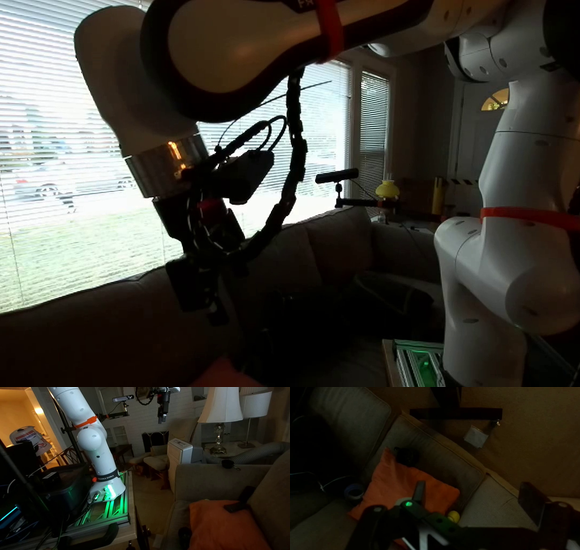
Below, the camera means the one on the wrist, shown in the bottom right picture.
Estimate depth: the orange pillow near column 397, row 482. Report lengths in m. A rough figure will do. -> 0.76
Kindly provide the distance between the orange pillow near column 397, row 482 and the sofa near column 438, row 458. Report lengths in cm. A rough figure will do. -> 24
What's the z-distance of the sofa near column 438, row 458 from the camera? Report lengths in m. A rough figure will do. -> 0.88
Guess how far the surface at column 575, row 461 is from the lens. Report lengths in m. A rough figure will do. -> 1.19
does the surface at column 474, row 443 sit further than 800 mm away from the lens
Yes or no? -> Yes
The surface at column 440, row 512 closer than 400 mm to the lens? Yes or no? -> No
